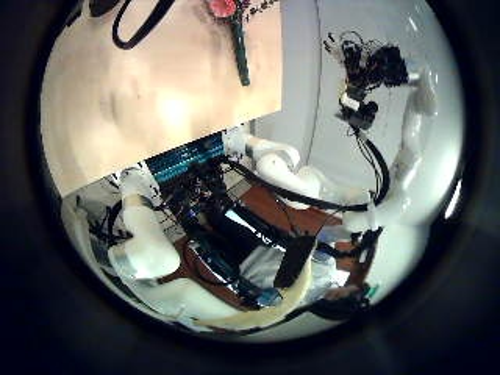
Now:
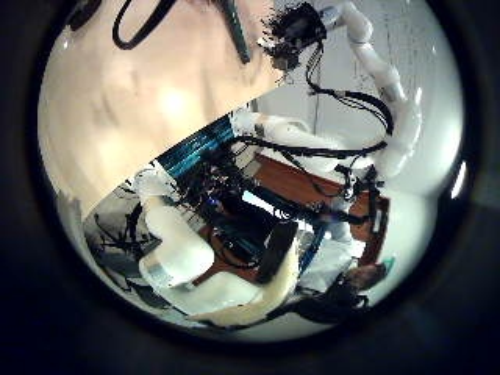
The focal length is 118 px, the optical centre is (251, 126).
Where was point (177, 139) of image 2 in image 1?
[169, 146]
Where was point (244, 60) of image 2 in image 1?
[244, 83]
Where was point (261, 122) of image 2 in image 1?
[252, 144]
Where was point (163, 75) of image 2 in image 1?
[166, 85]
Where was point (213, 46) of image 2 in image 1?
[217, 65]
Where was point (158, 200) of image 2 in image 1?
[138, 199]
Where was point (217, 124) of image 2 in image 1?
[210, 139]
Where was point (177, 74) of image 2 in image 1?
[179, 86]
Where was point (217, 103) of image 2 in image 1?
[213, 120]
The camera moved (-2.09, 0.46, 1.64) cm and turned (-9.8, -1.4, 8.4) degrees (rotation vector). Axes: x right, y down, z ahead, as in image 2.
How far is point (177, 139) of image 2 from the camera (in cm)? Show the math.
Same point in image 1: (169, 146)
Lens distortion: too large to triangulate
Depth ≈ 31.4 cm
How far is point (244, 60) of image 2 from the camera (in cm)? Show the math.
Same point in image 1: (244, 83)
Lens distortion: too large to triangulate
Depth ≈ 42.5 cm
